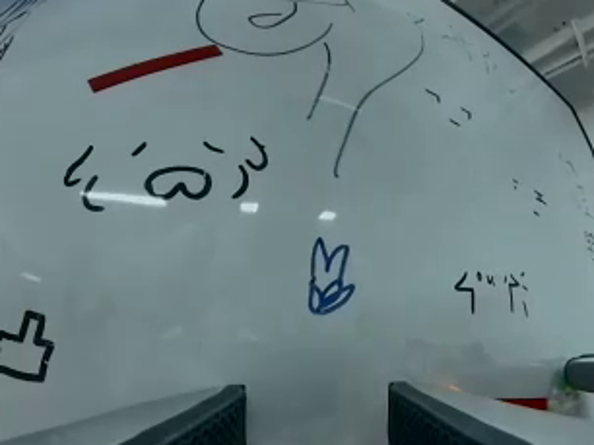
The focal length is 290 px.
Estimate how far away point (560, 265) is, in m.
0.248
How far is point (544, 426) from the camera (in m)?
0.062
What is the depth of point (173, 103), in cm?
13.6
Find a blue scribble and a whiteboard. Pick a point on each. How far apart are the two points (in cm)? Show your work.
Blue scribble: pixel (327, 271), depth: about 14.1 cm
Whiteboard: pixel (255, 160), depth: about 14.5 cm
Gap in the image plane: about 6.7 cm
Depth gap = 14.5 - 14.1 = 0.4 cm
Distance = sqrt(gap in the image plane^2 + depth gap^2) = sqrt(6.7^2 + 0.4^2) = 6.7 cm
